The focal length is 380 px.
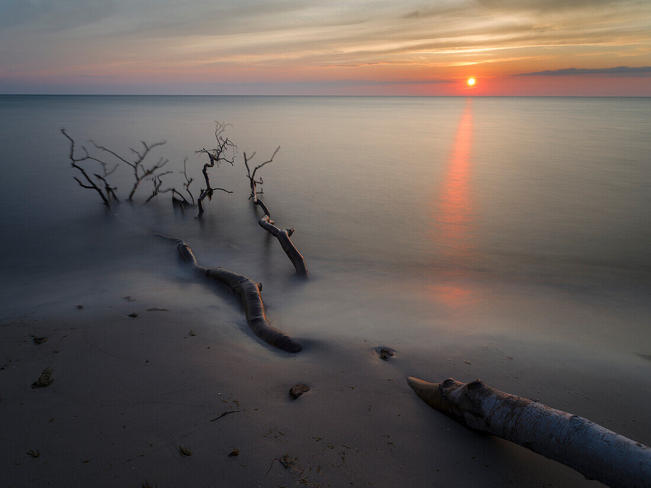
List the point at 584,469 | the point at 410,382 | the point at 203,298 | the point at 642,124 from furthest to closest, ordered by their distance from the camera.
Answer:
the point at 642,124 > the point at 203,298 > the point at 410,382 > the point at 584,469

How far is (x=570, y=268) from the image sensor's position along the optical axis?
11.9 m

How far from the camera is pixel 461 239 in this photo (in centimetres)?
1508

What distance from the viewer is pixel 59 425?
4.06m

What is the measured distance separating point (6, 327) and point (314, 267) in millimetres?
7485

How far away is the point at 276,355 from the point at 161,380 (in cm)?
171

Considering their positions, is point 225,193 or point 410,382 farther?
point 225,193

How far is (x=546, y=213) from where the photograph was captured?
18.1 m

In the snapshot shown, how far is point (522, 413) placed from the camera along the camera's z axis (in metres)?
3.67

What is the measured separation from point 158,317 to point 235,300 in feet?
5.77

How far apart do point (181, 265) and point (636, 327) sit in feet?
37.3

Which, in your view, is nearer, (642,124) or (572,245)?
(572,245)

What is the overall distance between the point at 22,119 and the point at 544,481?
293 feet

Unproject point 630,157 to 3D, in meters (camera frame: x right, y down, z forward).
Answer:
(25.82, -7.36, 31.83)

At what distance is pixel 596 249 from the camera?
1353 centimetres

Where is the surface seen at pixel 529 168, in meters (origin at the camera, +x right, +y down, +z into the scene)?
(15.39, -5.72, 28.38)

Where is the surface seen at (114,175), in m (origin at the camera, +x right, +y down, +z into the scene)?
(-14.34, -4.63, 25.56)

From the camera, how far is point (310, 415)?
449 cm

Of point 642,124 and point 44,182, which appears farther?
point 642,124

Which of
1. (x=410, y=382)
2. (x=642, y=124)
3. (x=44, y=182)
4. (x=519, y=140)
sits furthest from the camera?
(x=642, y=124)

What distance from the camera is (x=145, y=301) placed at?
7.98m

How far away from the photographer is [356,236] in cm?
1518

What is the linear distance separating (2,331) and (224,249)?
751 centimetres
